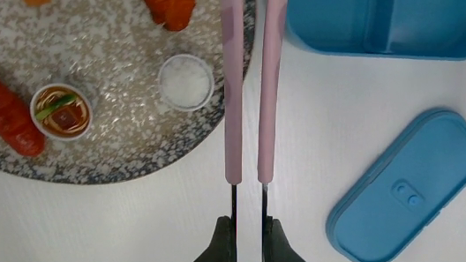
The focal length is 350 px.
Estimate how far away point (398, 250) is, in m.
0.39
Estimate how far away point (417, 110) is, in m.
0.34
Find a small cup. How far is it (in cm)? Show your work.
Pixel: (49, 132)
Opposite edges: (30, 112), (93, 112)
Size in the image = 93 - 30 = 63 px
Real size: about 4.4 cm
Depth = focal length * real size / size in the image = 350 * 4.4 / 63 = 24.4 cm
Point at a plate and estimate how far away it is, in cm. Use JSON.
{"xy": [94, 40], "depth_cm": 26.0}
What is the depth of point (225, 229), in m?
0.12
